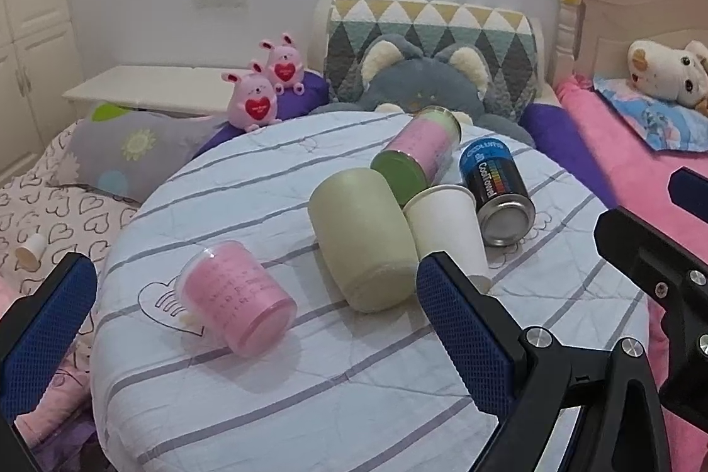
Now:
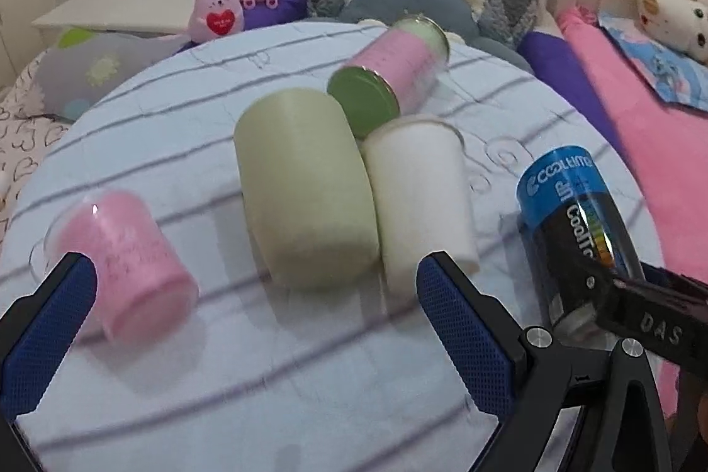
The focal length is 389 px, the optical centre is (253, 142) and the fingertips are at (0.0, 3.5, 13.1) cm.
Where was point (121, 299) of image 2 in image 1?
[249, 317]
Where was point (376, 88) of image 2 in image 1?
[408, 166]
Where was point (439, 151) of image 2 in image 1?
[459, 208]
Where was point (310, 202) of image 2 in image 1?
[371, 247]
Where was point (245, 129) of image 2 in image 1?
[318, 198]
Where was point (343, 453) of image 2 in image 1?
[408, 421]
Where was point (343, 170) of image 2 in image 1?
[392, 225]
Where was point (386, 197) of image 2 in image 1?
[424, 242]
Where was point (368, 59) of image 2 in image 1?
[401, 144]
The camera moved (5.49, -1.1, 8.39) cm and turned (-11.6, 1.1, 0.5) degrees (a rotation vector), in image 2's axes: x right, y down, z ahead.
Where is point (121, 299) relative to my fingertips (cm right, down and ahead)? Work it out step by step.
Match in image 1: (249, 317)
Lens distortion: too large to triangulate
Depth by eye: about 16.1 cm
Right of the camera: about -6.1 cm
Down from the camera: about 7.2 cm
Offset = (right, down, depth) - fingertips = (-6.1, 7.2, 16.1) - (0.0, 3.5, 13.1) = (-6.1, 3.7, 3.0) cm
Between the fingers? no
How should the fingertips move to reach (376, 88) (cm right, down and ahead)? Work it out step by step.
Match in image 1: (408, 166)
Lens distortion: too large to triangulate
Depth by eye: about 27.0 cm
Right of the camera: about 8.9 cm
Down from the camera: about -3.9 cm
Offset = (right, down, depth) - fingertips = (8.9, -3.9, 27.0) - (0.0, 3.5, 13.1) = (8.9, -7.4, 13.9) cm
Between the fingers? no
